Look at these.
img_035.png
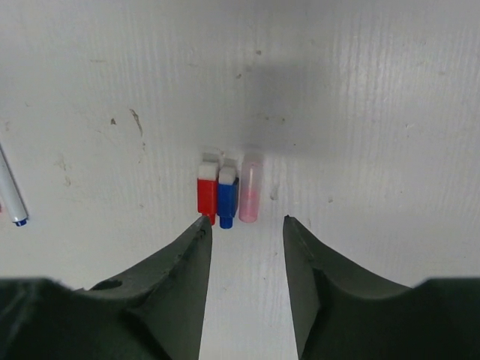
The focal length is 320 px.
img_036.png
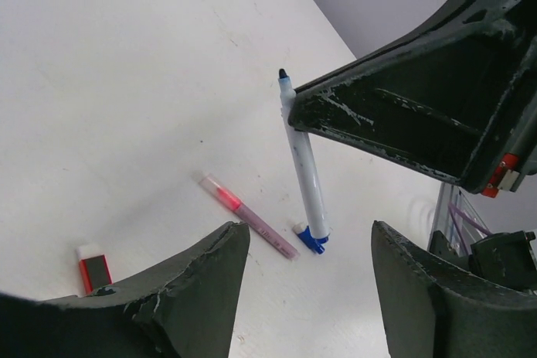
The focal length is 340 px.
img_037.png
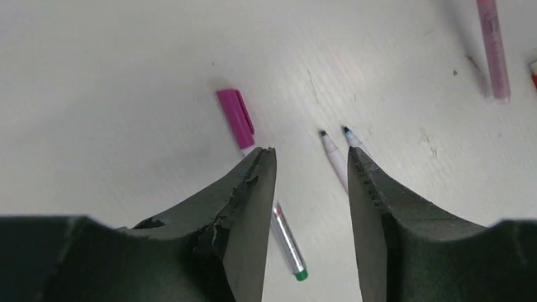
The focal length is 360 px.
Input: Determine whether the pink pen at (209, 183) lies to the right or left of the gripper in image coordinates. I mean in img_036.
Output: Left.
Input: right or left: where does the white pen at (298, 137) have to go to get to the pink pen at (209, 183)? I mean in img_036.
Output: Left.
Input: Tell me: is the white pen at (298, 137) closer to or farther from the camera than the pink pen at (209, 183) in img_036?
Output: Closer.
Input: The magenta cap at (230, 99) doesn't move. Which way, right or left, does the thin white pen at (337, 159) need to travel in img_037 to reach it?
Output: Left.
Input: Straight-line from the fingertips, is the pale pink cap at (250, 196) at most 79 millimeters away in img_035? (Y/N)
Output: Y.
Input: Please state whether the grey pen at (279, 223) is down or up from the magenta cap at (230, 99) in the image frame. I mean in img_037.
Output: Down.
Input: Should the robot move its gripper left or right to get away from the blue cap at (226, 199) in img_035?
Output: Right.
